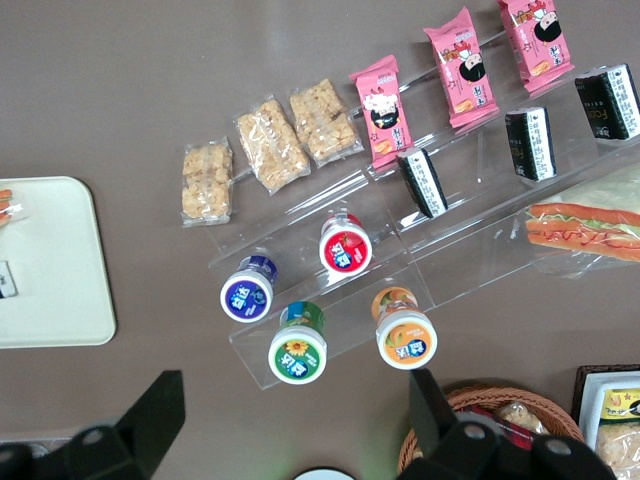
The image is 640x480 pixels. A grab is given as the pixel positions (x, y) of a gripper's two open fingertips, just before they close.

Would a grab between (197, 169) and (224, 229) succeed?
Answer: No

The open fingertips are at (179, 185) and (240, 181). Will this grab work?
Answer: Yes

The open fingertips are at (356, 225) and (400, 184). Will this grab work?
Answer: No

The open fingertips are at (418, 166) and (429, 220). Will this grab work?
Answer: No

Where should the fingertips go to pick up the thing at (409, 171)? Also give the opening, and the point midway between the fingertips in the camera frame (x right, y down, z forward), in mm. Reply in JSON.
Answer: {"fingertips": [[398, 190], [440, 171]], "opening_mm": 51, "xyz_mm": [107, -67, 436]}

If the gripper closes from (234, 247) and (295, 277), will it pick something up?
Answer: No

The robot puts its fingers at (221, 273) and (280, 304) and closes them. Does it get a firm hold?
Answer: Yes

